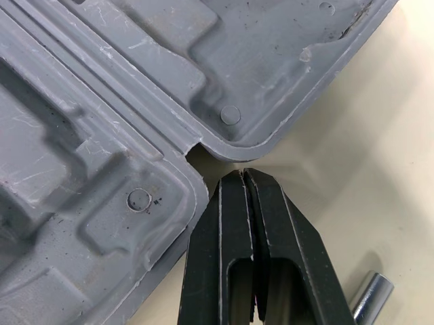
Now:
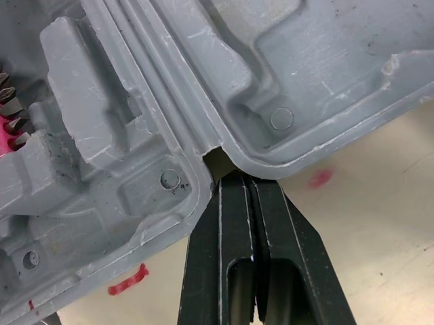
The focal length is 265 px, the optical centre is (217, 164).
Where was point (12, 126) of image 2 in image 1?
out of view
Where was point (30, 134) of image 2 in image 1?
out of view
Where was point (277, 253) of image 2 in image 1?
on the gripper
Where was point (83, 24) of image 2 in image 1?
out of view
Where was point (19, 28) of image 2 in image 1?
out of view
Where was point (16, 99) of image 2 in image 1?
out of view
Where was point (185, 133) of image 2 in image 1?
moved
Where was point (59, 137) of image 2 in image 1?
out of view
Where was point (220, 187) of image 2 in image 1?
on the gripper
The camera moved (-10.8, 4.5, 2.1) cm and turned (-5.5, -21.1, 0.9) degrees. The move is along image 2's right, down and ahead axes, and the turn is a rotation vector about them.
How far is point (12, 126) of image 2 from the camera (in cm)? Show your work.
Match in image 1: out of view, so can't triangulate
Depth ≈ 11.5 cm
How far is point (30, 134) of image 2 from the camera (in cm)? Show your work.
Match in image 1: out of view, so can't triangulate
Depth ≈ 11.9 cm
